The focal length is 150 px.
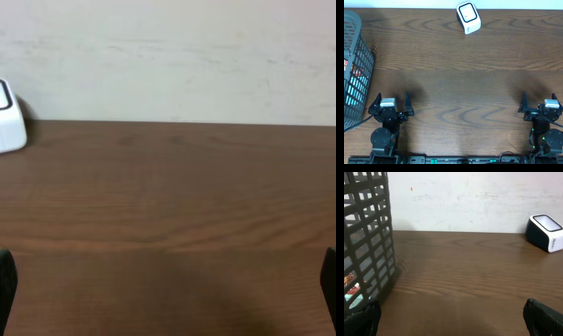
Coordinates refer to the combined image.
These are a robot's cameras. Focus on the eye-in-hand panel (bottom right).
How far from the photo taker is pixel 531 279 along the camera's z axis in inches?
14.32

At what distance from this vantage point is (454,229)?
2.026ft

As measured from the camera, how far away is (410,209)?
591mm

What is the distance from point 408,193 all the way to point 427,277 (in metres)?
0.362

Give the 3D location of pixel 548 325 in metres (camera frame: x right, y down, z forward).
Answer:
(0.047, 0.036, 0.073)

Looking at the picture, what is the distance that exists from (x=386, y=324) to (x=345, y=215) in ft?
0.638

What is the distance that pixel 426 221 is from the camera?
2.001 feet

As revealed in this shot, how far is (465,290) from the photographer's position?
0.333m

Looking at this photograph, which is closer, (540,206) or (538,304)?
(538,304)

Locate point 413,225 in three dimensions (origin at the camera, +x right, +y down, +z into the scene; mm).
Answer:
(-167, -120, 623)

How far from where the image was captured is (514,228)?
59.5 centimetres

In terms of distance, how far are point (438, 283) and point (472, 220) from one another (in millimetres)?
336

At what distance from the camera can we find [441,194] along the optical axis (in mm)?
553

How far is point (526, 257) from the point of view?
1.468 feet

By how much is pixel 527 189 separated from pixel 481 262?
0.326 meters

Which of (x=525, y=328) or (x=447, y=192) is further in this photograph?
(x=447, y=192)

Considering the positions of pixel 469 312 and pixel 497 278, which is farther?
pixel 497 278

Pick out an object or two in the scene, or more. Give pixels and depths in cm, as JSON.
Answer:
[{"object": "basket", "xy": [349, 244], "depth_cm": 18.4}, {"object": "pale wall", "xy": [486, 199], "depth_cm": 54.9}, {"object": "white scanner", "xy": [547, 233], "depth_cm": 45.1}]
